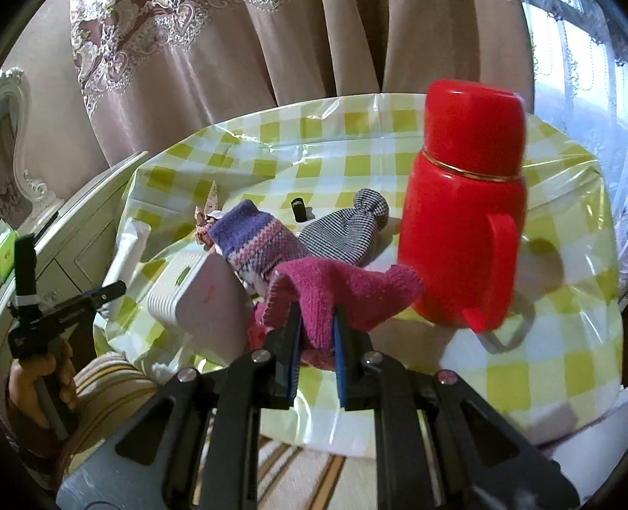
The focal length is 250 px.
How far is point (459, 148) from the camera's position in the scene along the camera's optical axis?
137mm

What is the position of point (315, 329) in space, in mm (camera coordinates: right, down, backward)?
(1, 35, -110)

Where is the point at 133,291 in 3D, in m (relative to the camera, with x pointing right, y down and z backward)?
(-0.334, 0.070, -0.361)

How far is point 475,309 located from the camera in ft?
0.62

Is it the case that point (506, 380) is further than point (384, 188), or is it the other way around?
point (384, 188)

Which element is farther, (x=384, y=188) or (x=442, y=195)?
(x=384, y=188)

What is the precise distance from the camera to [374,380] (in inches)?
2.75

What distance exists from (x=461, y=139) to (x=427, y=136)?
0.118 feet

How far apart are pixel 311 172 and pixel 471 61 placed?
485 millimetres

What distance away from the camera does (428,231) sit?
0.19 meters

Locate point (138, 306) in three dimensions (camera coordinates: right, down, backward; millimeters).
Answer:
(-314, 95, -351)

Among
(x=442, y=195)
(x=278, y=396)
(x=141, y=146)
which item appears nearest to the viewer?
(x=278, y=396)

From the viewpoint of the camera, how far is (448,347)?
8.44 inches

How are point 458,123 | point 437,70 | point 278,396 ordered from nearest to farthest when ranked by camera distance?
1. point 278,396
2. point 458,123
3. point 437,70

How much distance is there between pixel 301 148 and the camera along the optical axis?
556 millimetres

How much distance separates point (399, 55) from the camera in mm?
369

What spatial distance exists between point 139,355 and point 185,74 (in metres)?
0.73

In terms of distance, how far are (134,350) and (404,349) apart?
1.236 ft

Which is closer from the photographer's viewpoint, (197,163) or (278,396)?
(278,396)

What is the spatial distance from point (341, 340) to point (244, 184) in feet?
1.72

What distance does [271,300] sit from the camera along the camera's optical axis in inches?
5.37

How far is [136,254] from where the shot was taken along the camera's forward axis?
0.25 meters

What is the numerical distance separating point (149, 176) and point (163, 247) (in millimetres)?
158
